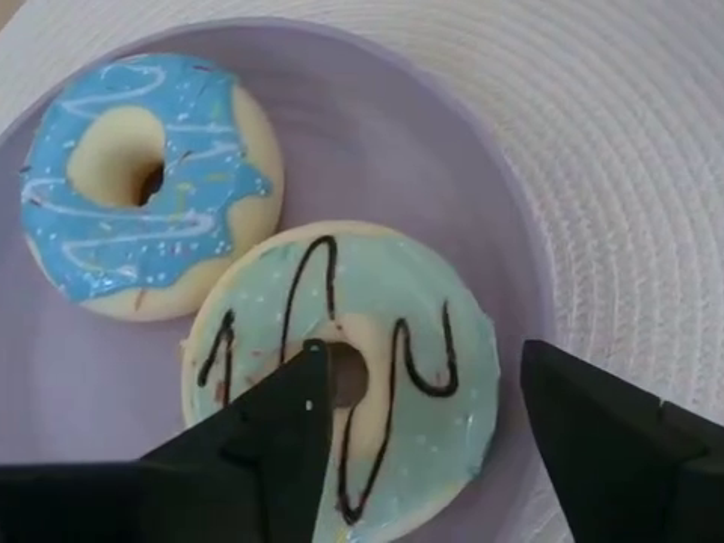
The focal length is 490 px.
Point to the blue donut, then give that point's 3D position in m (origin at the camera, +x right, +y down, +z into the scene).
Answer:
(147, 178), at (-0.060, -0.026, 0.139)

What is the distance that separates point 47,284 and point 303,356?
0.113 meters

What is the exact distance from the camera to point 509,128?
14.5 cm

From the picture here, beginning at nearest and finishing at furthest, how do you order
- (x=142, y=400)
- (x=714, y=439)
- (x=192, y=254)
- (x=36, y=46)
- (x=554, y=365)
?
(x=714, y=439) → (x=554, y=365) → (x=192, y=254) → (x=142, y=400) → (x=36, y=46)

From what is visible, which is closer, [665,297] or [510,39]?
[665,297]

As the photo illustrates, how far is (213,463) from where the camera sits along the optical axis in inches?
2.28

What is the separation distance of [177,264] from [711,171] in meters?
0.145

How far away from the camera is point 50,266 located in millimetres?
132

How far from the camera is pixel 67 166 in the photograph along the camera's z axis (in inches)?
5.20

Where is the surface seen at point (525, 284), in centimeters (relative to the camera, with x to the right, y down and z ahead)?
(4.0, 0.3, 11.6)

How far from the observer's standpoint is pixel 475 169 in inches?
4.98

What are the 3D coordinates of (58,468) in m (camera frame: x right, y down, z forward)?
(-0.022, 0.014, 0.037)

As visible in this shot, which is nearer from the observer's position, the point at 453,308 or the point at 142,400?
the point at 453,308

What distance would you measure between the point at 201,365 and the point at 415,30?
12.3 cm

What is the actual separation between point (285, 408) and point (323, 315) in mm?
39

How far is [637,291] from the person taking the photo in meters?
0.128

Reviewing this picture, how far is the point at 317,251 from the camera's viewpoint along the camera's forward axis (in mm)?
115

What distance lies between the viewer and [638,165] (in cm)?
13.4
